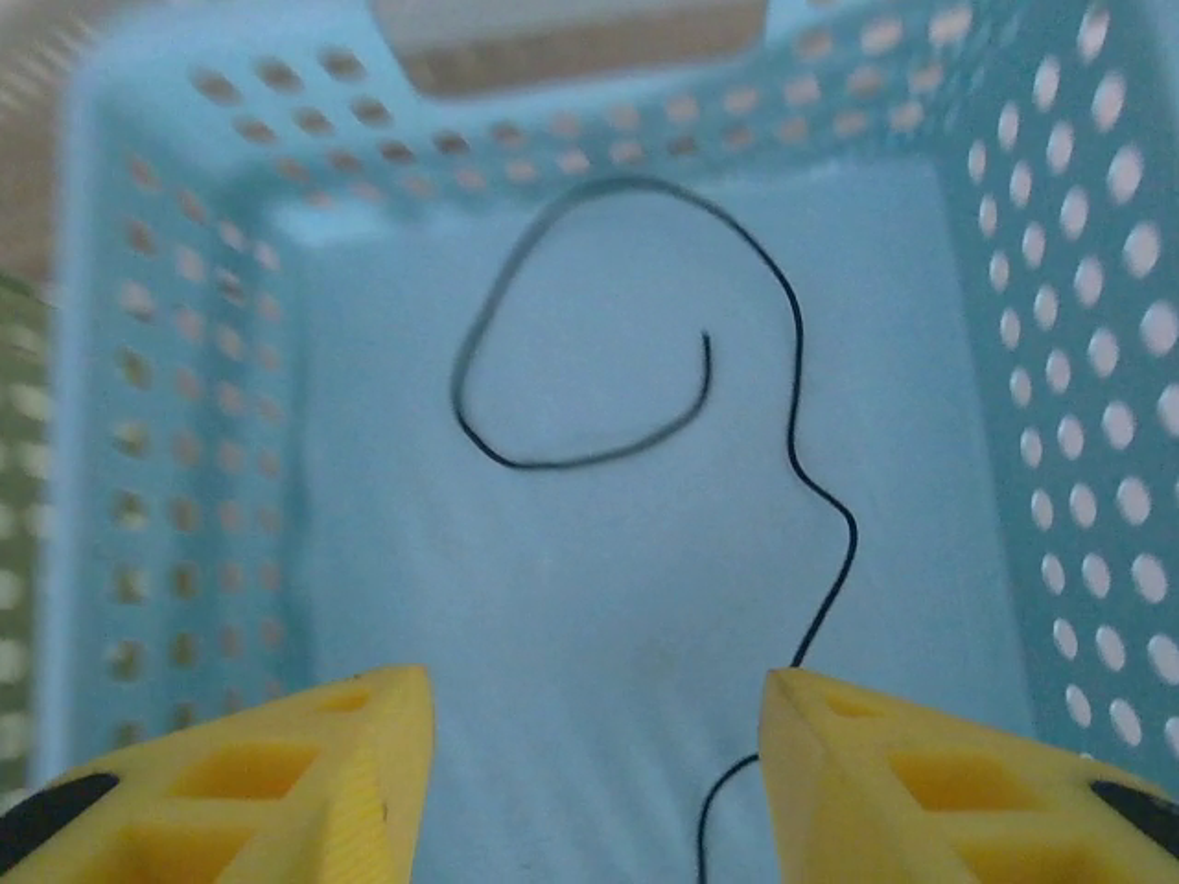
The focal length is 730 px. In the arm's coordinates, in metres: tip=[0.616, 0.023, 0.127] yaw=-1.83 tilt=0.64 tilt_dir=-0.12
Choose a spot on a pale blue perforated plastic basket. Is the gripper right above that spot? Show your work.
Pale blue perforated plastic basket: pixel (166, 369)
Where the gripper would land: (632, 632)
Offset right in the picture ≈ -0.100 m
Offset up in the picture ≈ 0.059 m
Picture right, in the arm's axes = (cos(yaw), sin(yaw)) = (cos(-1.83), sin(-1.83)) = (-0.256, -0.967)
Picture up, in the arm's axes = (-sin(yaw), cos(yaw)) = (0.967, -0.256)
Move = offset right × picture right + offset up × picture up = -0.100 × (-0.256, -0.967) + 0.059 × (0.967, -0.256) = (0.083, 0.082) m
Target = tip + move = (0.616, 0.023) + (0.083, 0.082) = (0.699, 0.105) m
Length of the move = √(0.083² + 0.082²) = 0.117 m
Lined up (within 0.02 m)? 0.117 ≥ 0.02, so no
